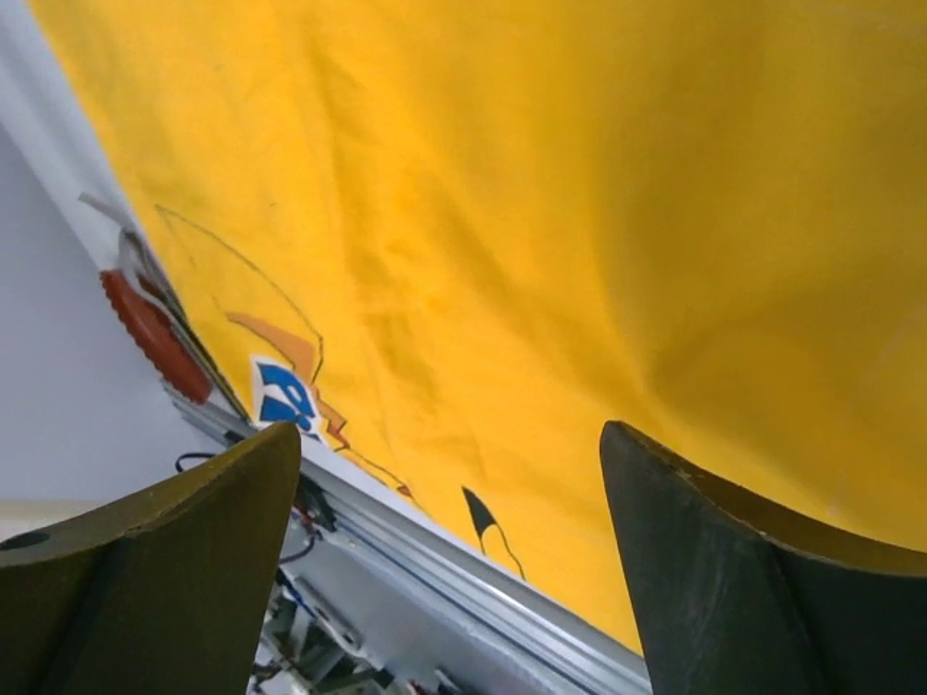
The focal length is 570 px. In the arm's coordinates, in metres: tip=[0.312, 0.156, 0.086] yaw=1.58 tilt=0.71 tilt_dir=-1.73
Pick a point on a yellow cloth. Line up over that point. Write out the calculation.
Yellow cloth: pixel (552, 217)
Going straight down, the gripper lands at: (589, 300)
Gap right in the picture ≈ -0.018 m
Gap up in the picture ≈ 0.024 m
Picture right, in the arm's axes = (cos(yaw), sin(yaw)) = (cos(1.58), sin(1.58)) = (-0.009, 1.000)
Picture up, in the arm's axes = (-sin(yaw), cos(yaw)) = (-1.000, -0.009)
Move = gap right × picture right + gap up × picture up = -0.018 × (-0.009, 1.000) + 0.024 × (-1.000, -0.009) = (-0.024, -0.018) m
New position = tip + move = (0.312, 0.156) + (-0.024, -0.018) = (0.288, 0.138) m
Distance to move = √((-0.024)² + (-0.018)²) = 0.030 m
Already lined up (within 0.02 m)? 0.030 ≥ 0.02, so no
